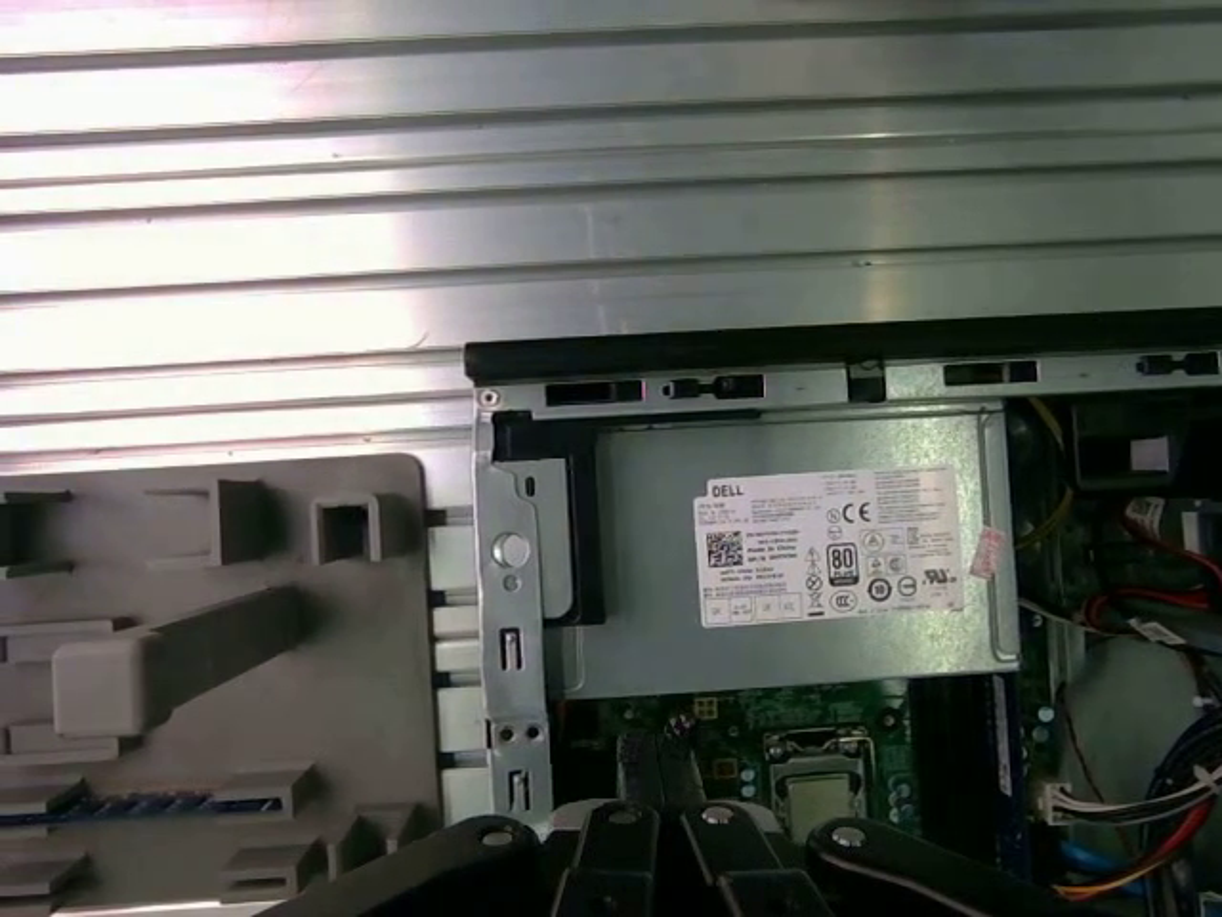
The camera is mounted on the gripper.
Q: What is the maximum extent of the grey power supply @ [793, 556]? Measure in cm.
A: 10.9 centimetres
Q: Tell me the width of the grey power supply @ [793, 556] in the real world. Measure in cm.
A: 7.7 centimetres
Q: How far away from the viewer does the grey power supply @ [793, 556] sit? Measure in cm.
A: 21.8 centimetres
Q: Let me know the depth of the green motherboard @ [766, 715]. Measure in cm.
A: 35.6 centimetres
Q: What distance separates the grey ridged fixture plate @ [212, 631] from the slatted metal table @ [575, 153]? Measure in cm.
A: 27.4 centimetres
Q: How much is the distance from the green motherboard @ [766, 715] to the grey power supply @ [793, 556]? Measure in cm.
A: 16.7 centimetres
